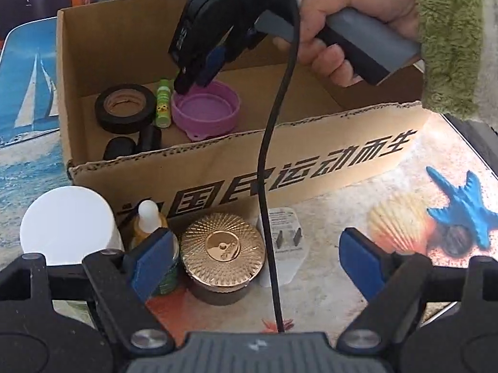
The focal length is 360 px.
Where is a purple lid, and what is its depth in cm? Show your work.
Position in the image: (207, 110)
Edges: (172, 119), (240, 101)
Size in the image = √((240 - 172)² + (119 - 101)²) = 70 px
Real size ≈ 7.4 cm
Distance = focal length × real size / size in the image = 360 × 7.4 / 70 = 38.1 cm
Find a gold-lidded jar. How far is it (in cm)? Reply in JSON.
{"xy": [222, 253], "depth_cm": 23.1}
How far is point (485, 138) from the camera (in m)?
0.470
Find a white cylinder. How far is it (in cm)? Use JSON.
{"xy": [68, 226], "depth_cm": 15.7}
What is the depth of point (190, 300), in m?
0.246
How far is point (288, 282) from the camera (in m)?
0.267
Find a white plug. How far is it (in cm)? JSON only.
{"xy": [284, 235], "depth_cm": 24.5}
